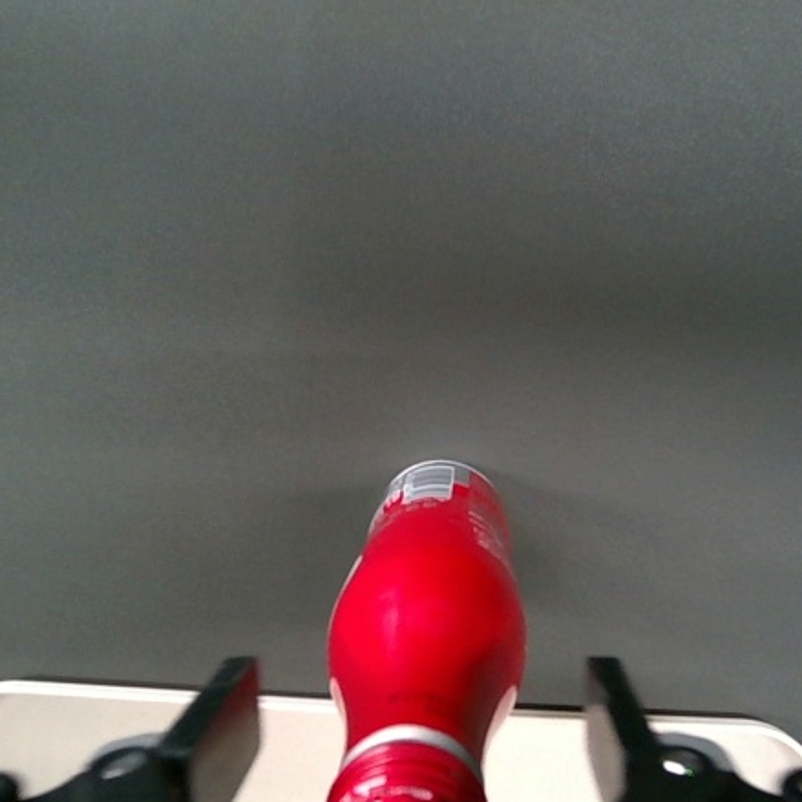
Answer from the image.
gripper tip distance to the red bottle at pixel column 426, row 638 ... 0.02 m.
